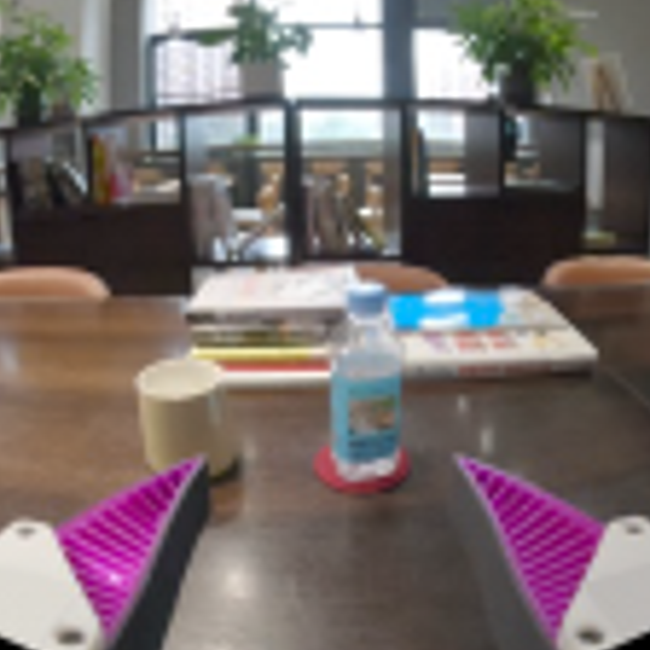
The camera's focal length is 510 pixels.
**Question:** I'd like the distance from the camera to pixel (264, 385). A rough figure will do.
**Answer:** around 61 cm

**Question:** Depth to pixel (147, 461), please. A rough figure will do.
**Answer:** around 47 cm

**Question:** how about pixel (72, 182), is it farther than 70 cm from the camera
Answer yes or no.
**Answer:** yes

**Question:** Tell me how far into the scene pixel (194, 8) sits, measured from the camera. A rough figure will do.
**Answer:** around 542 cm

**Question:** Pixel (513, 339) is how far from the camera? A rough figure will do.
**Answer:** around 65 cm

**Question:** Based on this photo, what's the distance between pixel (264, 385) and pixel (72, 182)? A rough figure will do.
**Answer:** around 157 cm

